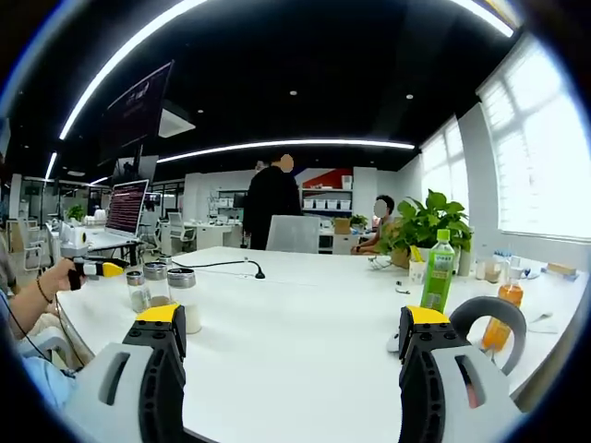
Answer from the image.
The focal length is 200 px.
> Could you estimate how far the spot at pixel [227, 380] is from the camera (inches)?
7.5 in
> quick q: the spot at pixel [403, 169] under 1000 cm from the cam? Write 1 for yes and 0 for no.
1
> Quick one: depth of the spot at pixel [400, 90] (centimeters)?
198.2 cm
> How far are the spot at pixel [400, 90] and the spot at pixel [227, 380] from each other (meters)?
3.156 m
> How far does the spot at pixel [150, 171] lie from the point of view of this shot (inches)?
62.3 in
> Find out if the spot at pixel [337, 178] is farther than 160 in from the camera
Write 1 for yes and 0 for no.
1
